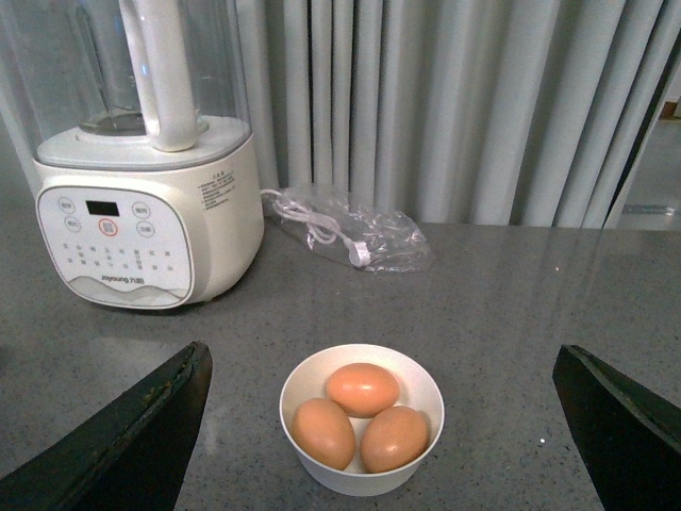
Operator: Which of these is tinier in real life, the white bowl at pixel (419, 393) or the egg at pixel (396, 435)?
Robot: the egg
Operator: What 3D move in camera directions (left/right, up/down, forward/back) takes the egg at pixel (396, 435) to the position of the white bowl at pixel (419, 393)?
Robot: 24 mm right, then 14 mm up, then 46 mm forward
